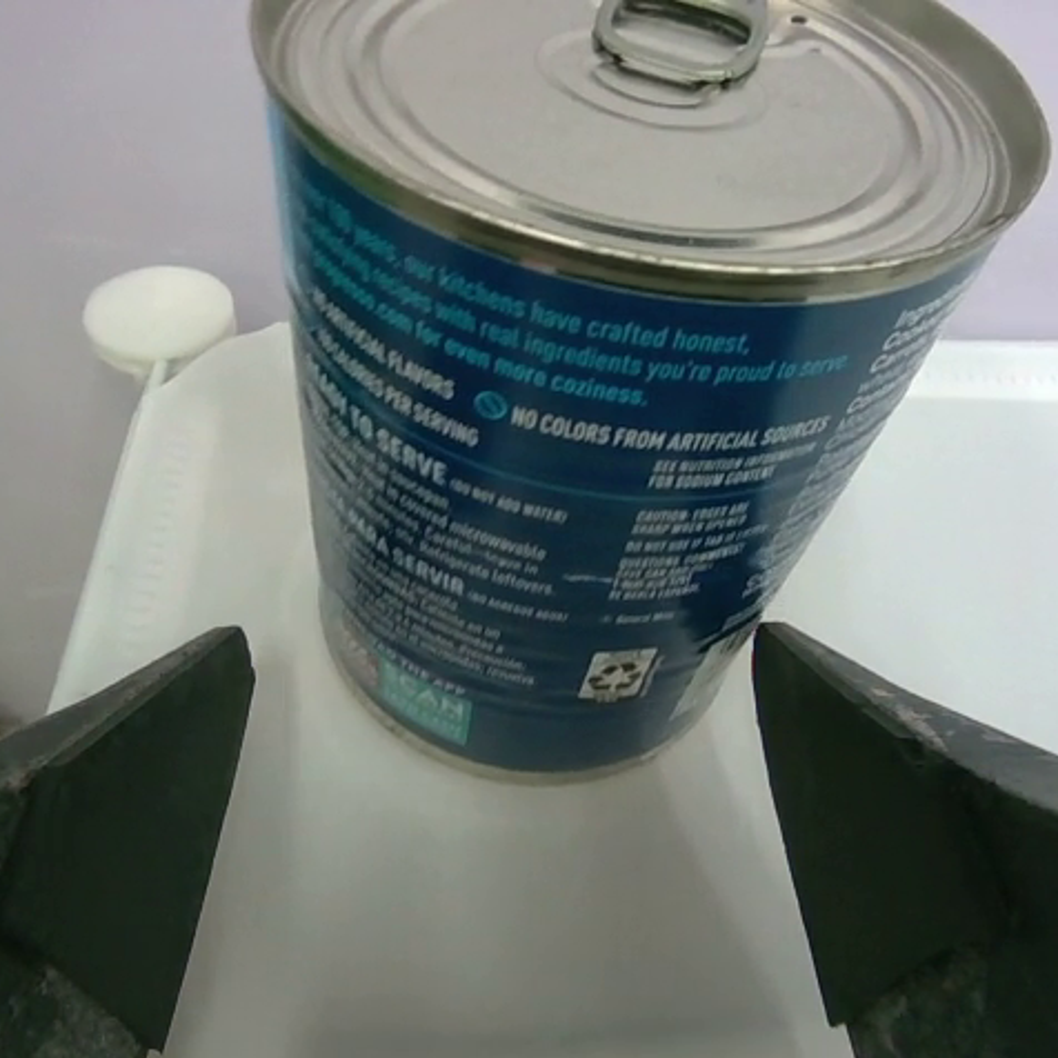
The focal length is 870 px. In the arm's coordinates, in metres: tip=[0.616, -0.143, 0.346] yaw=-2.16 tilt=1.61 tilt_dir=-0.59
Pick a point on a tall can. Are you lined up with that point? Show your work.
Tall can: pixel (634, 256)
Where the gripper would land if it went straight down: (497, 644)
Offset right in the image ≈ 0.007 m
Offset up in the image ≈ -0.021 m (measured parallel to the ground, though from here the point appears above the landing spot)
Image right, in the arm's axes = (cos(yaw), sin(yaw)) = (cos(-2.16), sin(-2.16)) = (-0.556, -0.831)
Image up, in the arm's axes = (-sin(yaw), cos(yaw)) = (0.831, -0.556)
Move = offset right × image right + offset up × image up = 0.007 × (-0.556, -0.831) + (-0.021) × (0.831, -0.556) = (-0.021, 0.006) m
New position = tip + move = (0.616, -0.143) + (-0.021, 0.006) = (0.595, -0.137) m
Length of the move = √((-0.021)² + 0.006²) = 0.022 m
Lined up (within 0.02 m)? 0.022 ≥ 0.02, so no
